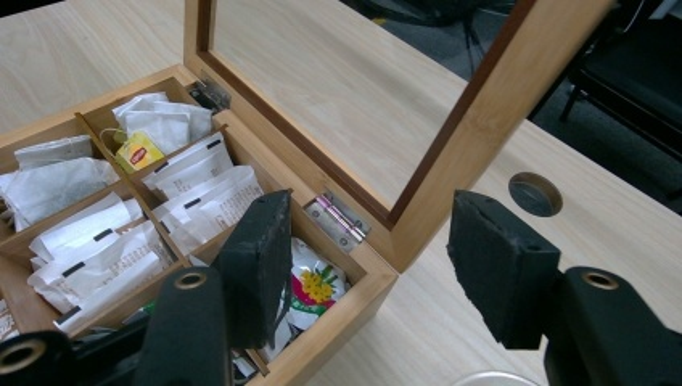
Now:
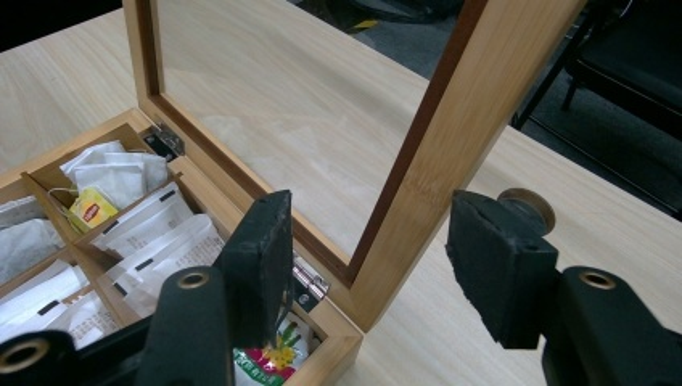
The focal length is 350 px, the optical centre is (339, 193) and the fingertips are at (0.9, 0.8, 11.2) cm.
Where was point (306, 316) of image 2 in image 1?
[344, 257]
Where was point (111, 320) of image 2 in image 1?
[158, 253]
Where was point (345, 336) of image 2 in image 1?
[382, 274]
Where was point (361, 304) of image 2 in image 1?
[400, 245]
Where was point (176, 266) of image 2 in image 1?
[219, 209]
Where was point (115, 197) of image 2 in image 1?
[161, 143]
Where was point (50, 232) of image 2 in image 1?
[100, 170]
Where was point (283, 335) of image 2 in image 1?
[322, 274]
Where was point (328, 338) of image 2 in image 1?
[367, 275]
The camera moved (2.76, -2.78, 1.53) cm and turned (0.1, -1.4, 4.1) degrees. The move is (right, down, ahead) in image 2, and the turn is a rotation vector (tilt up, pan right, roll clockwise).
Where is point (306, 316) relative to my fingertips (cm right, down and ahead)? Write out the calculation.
Same point in image 1: (344, 257)
Lens distortion: small
Corrected for the turn = (344, 257) rotated by (-0.1, 1.4, -4.1) degrees = (357, 257)
Parallax in y = 257 − 316 = -59 px
Pixels from centre = 257 − 193 = 64 px
Depth = (focal length × move down − pixels from centre × move ahead) / parallax = (350 × (-2.78) − 64 × 1.53) / (-59) = (-973 − 97.92) / (-59) = -1070.92 / (-59) = 18.2 cm
Right of the camera = (x − centre x) × depth / focal length = (306 − 339) × 18.2 / 350 = -1.7 cm
Down from the camera = (y − centre y) × depth / focal length = (316 − 193) × 18.2 / 350 = 6.4 cm
Offset = (right, down, depth) − fingertips = (-1.7, 6.4, 18.2) − (0.9, 0.8, 11.2) = (-2.6, 5.6, 7.0) cm
Is that point where the fingertips would close? no
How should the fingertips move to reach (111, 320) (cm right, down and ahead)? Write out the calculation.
Same point in image 1: (158, 253)
Lens distortion: small
Corrected for the turn = (158, 253) rotated by (-0.1, 1.4, -4.1) degrees = (173, 265)
Parallax in x = 173 − 111 = 62 px
Pixels from centre = 173 − 339 = -166 px
Depth = (focal length × move right − pixels from centre × move ahead) / parallax = (350 × 2.76 − (-166) × 1.53) / 62 = (966 − (-253.98)) / 62 = 1219.98 / 62 = 19.7 cm
Right of the camera ≈ -13.0 cm
Down from the camera ≈ 7.2 cm
Offset = (right, down, depth) − fingertips = (-13.0, 7.2, 19.7) − (0.9, 0.8, 11.2) = (-13.9, 6.4, 8.5) cm
Is that point where the fingertips would close? no
